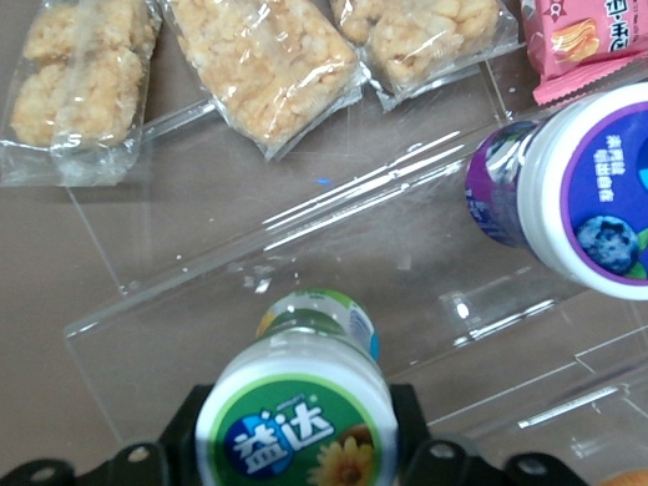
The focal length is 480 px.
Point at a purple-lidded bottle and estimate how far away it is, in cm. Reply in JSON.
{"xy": [629, 195], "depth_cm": 11.7}
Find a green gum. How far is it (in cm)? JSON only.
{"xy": [298, 443], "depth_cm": 12.2}
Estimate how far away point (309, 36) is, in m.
0.233
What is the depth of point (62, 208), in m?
0.290
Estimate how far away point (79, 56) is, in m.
0.245
